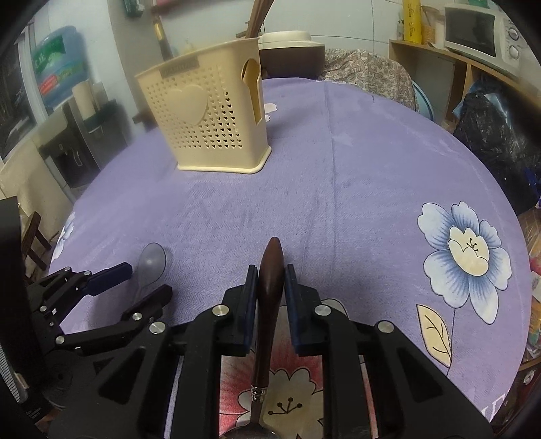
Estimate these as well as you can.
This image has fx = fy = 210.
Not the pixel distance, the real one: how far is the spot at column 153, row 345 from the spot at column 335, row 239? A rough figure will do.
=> That's roughly 15 centimeters.
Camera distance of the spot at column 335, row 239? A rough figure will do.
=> 17 centimeters from the camera.
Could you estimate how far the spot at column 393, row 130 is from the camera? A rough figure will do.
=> Maybe 28 centimeters.
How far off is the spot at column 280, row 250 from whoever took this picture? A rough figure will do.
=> The spot at column 280, row 250 sits about 13 centimeters away.
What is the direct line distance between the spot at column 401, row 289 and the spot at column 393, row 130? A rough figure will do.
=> I'd say 27 centimeters.
